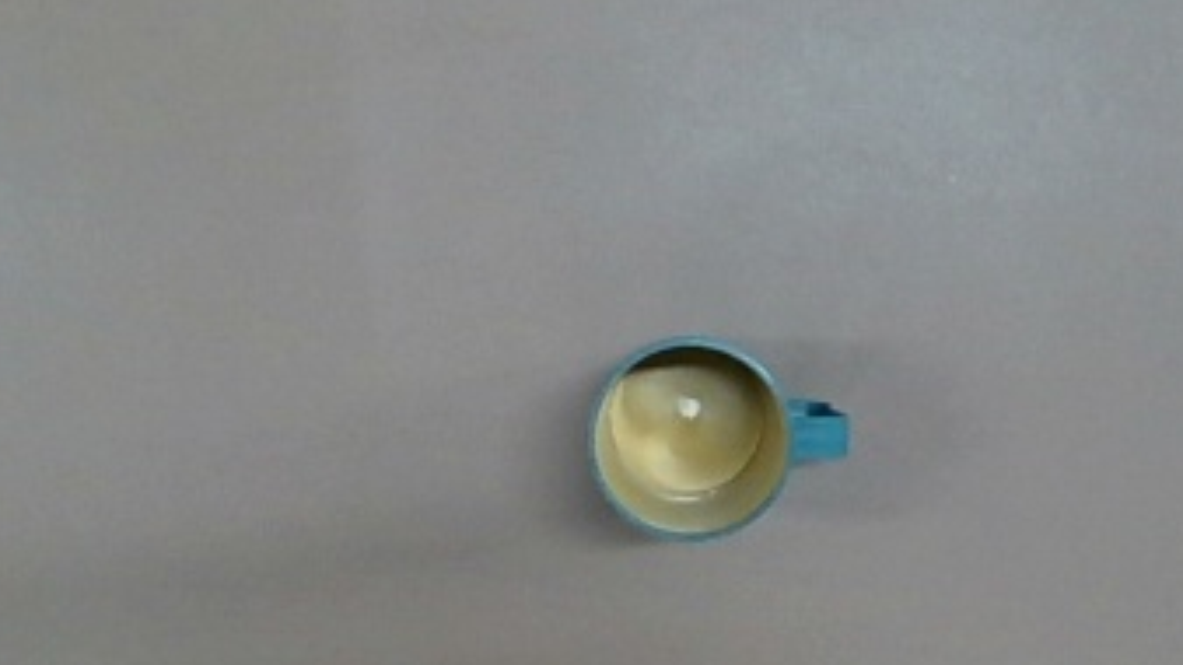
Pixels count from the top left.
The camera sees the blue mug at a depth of 25 inches.
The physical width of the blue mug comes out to 4 inches.
